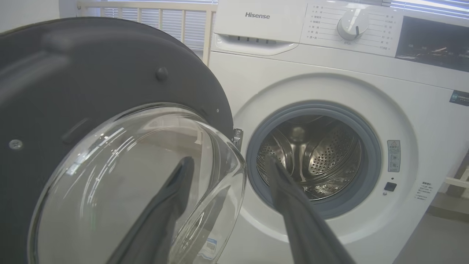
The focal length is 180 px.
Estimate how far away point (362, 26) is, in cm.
33.3
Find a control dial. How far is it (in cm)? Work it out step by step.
Pixel: (354, 23)
Edge pixels: (343, 15), (363, 32)
Size in pixels = sqrt((363 - 343)**2 + (32 - 15)**2) = 26 px
Physical size ~ 5.1 cm
Depth = focal length * physical size / size in pixels = 180 * 5.1 / 26 = 35.3 cm
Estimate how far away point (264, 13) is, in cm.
37.7
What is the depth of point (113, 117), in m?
0.171
